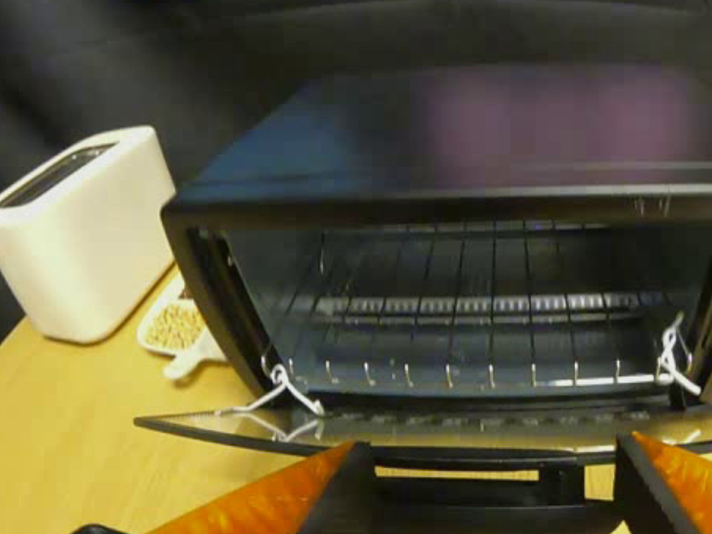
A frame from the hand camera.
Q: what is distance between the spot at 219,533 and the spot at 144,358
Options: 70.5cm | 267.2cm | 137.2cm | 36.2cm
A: 36.2cm
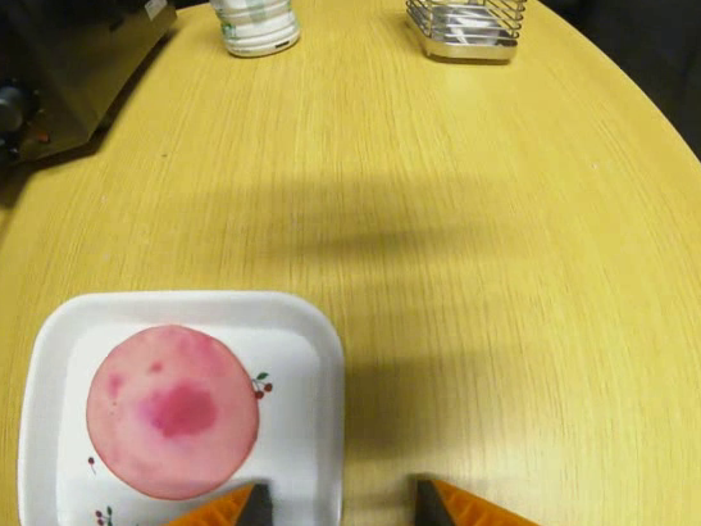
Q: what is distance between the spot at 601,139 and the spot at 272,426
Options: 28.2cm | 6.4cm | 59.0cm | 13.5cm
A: 28.2cm
